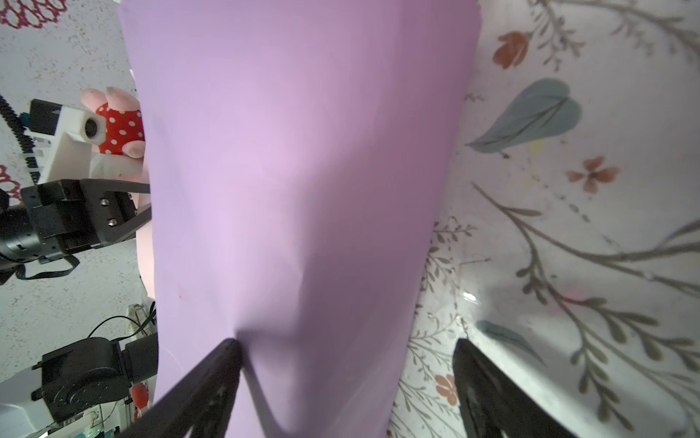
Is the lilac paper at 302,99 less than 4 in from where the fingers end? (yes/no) yes
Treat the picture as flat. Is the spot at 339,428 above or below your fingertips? below
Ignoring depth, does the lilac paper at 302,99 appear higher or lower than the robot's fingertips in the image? higher
